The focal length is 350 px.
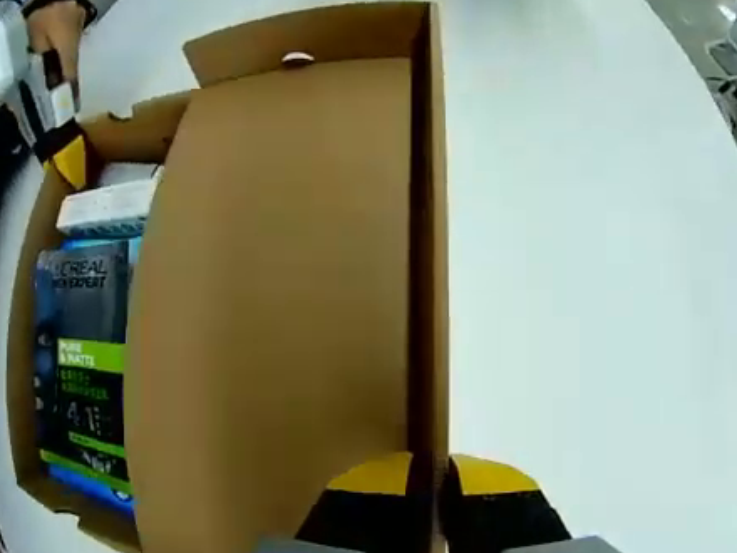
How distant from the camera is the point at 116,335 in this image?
0.608 feet

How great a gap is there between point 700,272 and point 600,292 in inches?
6.32

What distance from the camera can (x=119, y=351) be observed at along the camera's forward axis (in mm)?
180

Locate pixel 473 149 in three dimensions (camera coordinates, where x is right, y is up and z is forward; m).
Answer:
(0.089, 0.113, 0.288)

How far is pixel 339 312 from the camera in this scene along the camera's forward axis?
145mm

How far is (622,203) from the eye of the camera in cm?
27.4

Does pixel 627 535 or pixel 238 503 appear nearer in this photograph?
pixel 238 503

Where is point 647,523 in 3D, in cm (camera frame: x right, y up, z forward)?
(25.0, -22.9, 18.7)

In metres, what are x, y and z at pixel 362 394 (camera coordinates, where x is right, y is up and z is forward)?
(-0.003, -0.046, 0.133)

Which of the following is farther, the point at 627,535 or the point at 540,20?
the point at 540,20

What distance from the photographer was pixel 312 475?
0.415 feet

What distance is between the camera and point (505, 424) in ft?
0.74

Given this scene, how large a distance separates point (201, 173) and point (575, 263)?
28.0 cm

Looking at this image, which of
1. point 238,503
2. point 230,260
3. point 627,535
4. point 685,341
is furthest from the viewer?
point 685,341

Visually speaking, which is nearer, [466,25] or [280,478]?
[280,478]

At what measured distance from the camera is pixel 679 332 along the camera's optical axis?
238mm

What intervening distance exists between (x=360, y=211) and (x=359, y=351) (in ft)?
0.20

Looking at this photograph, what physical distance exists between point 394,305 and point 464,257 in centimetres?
13.7

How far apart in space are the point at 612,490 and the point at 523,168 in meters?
0.30

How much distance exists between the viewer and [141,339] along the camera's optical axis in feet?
0.51

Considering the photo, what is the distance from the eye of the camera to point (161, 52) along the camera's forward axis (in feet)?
1.15

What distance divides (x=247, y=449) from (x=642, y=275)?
0.34 meters

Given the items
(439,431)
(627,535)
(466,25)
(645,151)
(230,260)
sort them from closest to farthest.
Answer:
(439,431)
(230,260)
(627,535)
(645,151)
(466,25)
